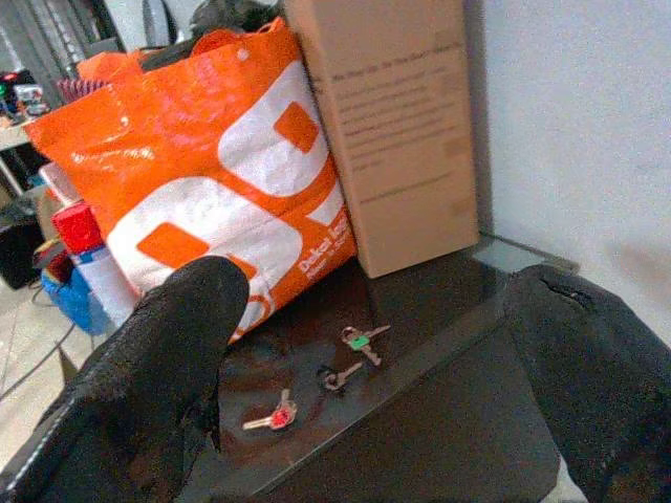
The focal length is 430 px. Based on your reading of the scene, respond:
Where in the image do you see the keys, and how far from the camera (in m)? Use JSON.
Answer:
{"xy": [341, 378], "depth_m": 0.470}

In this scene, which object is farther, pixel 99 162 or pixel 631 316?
pixel 99 162

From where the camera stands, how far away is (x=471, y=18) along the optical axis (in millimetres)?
533

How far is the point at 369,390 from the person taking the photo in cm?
45.1

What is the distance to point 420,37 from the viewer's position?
478 mm

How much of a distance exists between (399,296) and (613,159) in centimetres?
29.2

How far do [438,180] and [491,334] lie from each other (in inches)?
8.18

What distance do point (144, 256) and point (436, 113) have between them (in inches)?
15.21

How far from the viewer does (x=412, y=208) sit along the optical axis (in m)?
0.57

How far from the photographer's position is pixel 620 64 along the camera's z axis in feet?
1.38

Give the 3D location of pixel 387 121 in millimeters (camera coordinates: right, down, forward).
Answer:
(57, -155, 511)

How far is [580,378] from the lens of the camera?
72 millimetres

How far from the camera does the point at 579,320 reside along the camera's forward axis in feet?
0.25

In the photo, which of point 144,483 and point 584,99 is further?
point 584,99

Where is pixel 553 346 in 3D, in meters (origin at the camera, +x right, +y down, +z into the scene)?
(0.040, 0.018, 0.080)

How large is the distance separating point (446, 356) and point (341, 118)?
0.30 m

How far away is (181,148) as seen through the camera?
457 millimetres

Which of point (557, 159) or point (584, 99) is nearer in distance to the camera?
point (584, 99)
